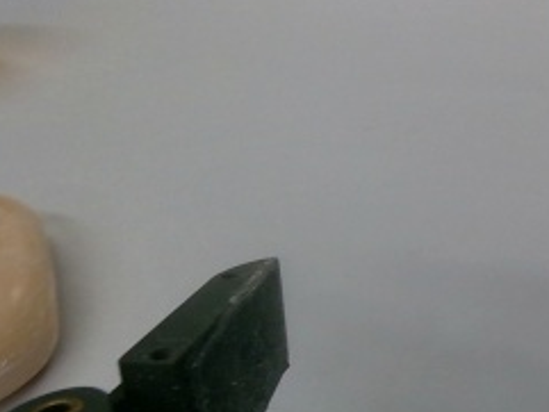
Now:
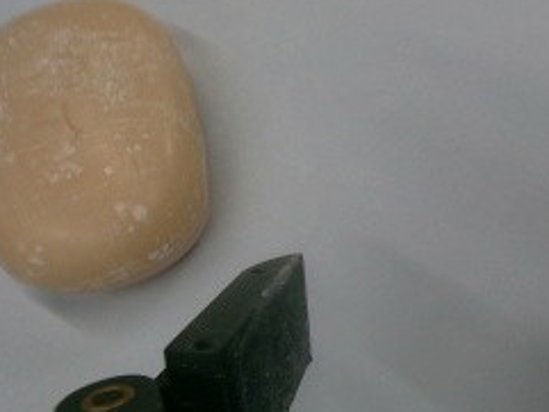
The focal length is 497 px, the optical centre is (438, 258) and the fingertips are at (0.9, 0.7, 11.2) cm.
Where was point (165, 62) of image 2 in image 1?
[19, 224]
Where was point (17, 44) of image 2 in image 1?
out of view
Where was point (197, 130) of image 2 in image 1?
[46, 268]
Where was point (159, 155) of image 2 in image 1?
[2, 286]
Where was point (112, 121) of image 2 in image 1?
out of view
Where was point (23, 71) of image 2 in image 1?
out of view
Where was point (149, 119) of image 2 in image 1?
out of view
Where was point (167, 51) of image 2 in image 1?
[25, 218]
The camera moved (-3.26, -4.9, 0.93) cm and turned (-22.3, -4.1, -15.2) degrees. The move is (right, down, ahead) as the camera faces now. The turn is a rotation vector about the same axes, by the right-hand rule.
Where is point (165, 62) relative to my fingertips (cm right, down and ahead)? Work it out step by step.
In image 1: (19, 224)
Lens distortion: small
Corrected for the turn = (19, 224) rotated by (22.3, 4.1, 15.2) degrees = (70, -98)
Parallax in y = -98 - 62 = -160 px
Pixels from centre = -98 - 258 = -356 px
Depth = (focal length · move down - pixels from centre · move ahead) / parallax = (497 · (-4.9) - (-356) · 0.93) / (-160) = (-2435.3 - (-331.08)) / (-160) = -2104.22 / (-160) = 13.2 cm
Right of the camera = (x - centre x) · depth / focal length = (165 - 438) · 13.2 / 497 = -7.3 cm
Down from the camera = (y - centre y) · depth / focal length = (62 - 258) · 13.2 / 497 = -5.2 cm
From the fingertips = (right, down, depth) - fingertips = (-7.3, -5.2, 13.2) - (0.9, 0.7, 11.2) = (-8.2, -5.9, 2.0) cm
Between the fingers? no
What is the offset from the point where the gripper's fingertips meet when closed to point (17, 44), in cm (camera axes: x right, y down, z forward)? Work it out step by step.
In image 1: out of view, so can't triangulate
Estimated depth ≈ 12.6 cm
Right of the camera = (x - centre x) · depth / focal length = (17 - 438) · 12.6 / 497 = -10.7 cm
Down from the camera = (y - centre y) · depth / focal length = (44 - 258) · 12.6 / 497 = -5.4 cm
From the fingertips = (right, down, depth) - fingertips = (-10.7, -5.4, 12.6) - (0.9, 0.7, 11.2) = (-11.6, -6.1, 1.4) cm
Between the fingers? no
